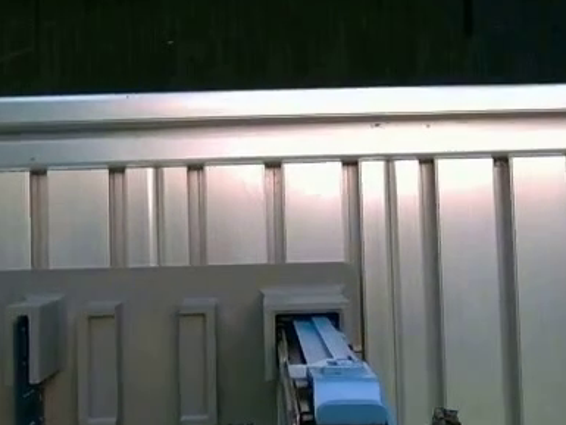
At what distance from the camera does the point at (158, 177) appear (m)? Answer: 0.298 meters
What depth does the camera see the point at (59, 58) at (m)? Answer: 1.084 meters
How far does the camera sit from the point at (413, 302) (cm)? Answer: 29.8 centimeters
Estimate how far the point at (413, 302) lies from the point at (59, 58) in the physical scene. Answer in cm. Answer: 98.0 centimeters
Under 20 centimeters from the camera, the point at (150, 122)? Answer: no
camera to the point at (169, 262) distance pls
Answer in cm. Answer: 29.5 centimeters
